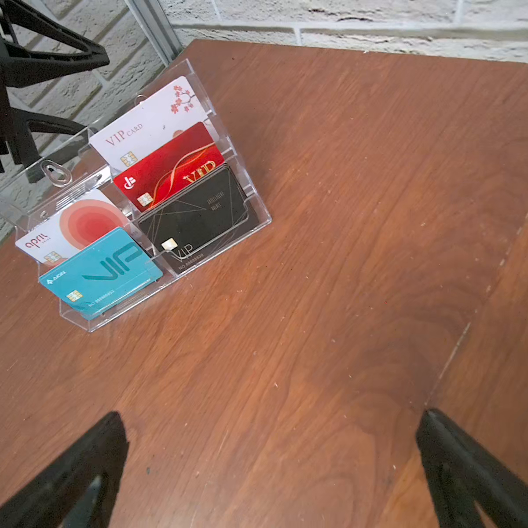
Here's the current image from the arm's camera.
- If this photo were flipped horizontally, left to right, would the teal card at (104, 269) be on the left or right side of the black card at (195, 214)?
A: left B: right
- B
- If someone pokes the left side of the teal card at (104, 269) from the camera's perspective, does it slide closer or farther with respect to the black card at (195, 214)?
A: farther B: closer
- B
